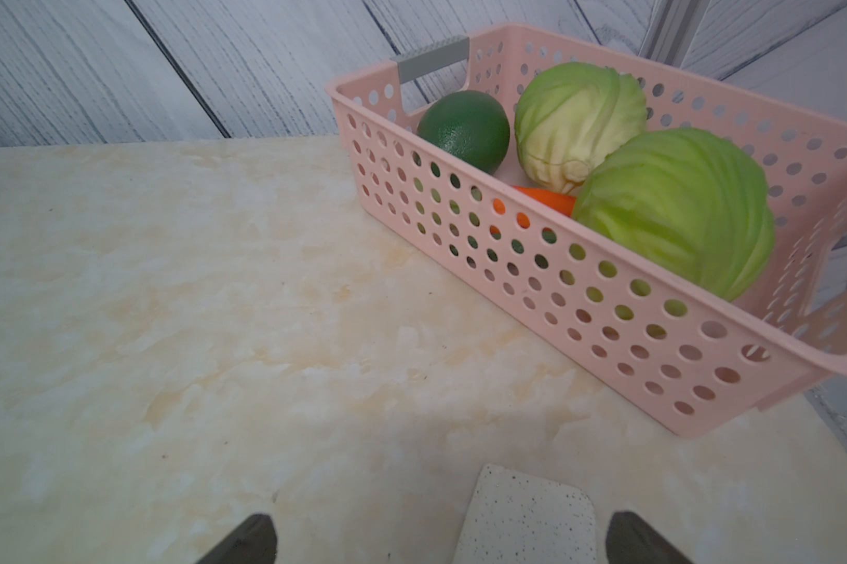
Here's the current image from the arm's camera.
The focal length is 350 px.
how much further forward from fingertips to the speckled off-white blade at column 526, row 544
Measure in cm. 2.7 cm
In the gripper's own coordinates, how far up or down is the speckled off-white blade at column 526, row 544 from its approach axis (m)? 0.059 m down
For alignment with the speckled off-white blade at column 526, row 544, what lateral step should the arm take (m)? 0.035 m to the right
